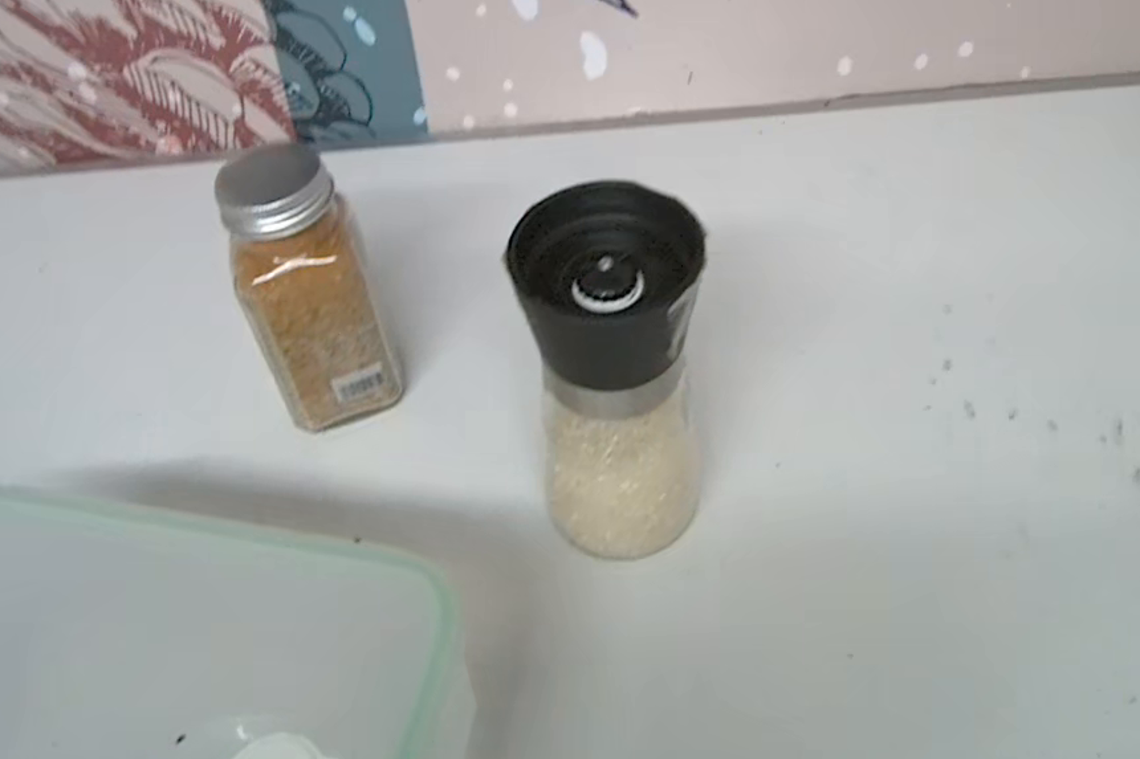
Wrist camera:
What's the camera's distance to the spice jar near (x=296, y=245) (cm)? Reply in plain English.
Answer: Along the camera's viewing axis, the spice jar near (x=296, y=245) is 35.9 centimeters out.
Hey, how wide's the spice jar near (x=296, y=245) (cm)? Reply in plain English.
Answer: The estimated width of the spice jar near (x=296, y=245) is 5.0 centimeters.
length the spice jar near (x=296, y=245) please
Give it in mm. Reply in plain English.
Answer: The overall length of the spice jar near (x=296, y=245) works out to 119 millimeters.
